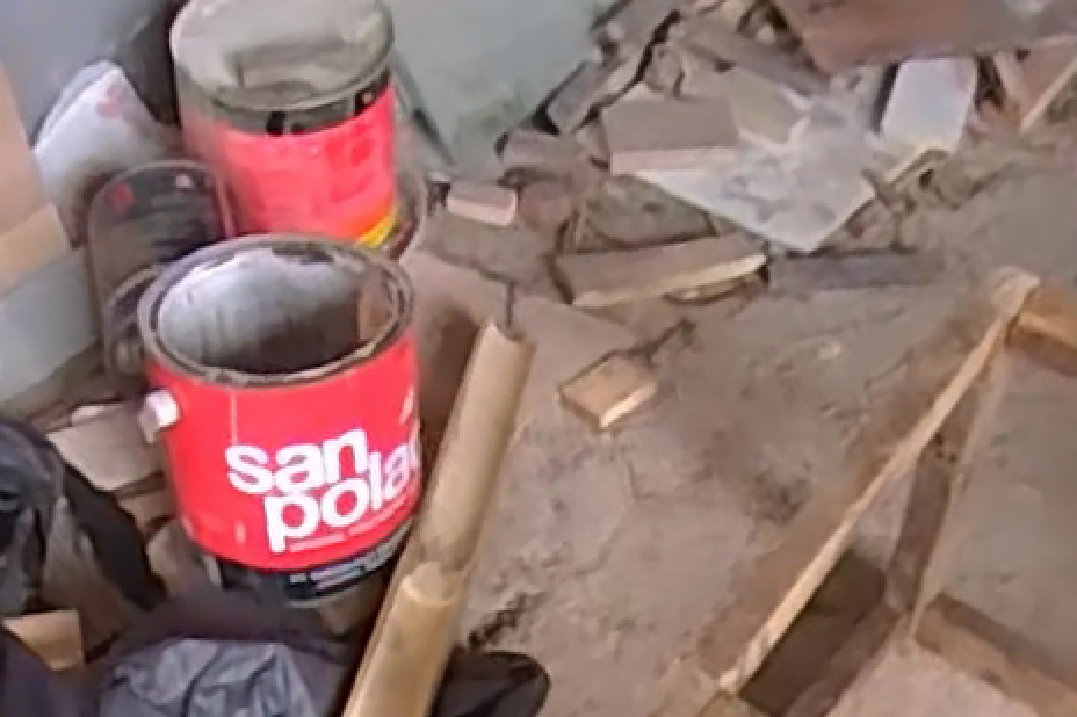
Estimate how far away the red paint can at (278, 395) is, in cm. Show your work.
Endpoints: (278, 235), (281, 598)
Physical size ~ 21.3 cm
Apparent size = sqrt((281 - 278)**2 + (598 - 235)**2) = 363 px
Focal length ~ 1530 px
Depth = focal length * physical size / apparent size = 1530 * 21.3 / 363 = 89.8 cm
